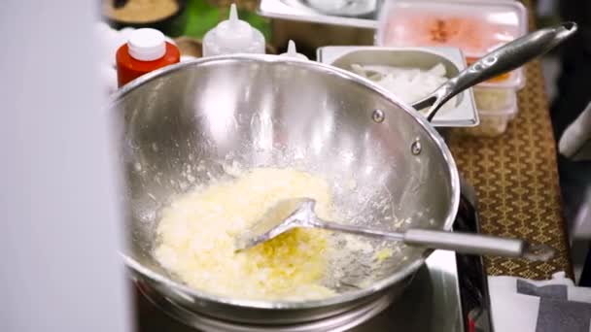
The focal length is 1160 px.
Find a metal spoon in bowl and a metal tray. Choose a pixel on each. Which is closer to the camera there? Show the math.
Metal spoon in bowl: at (412, 238), depth ≈ 106.2 cm
Metal tray: at (410, 60), depth ≈ 150.5 cm
Depths: 106.2 < 150.5
Closer: metal spoon in bowl
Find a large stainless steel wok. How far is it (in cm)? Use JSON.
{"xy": [282, 137], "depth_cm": 129.5}
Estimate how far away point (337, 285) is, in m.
1.142
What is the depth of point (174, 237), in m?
1.179
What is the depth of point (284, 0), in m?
1.590
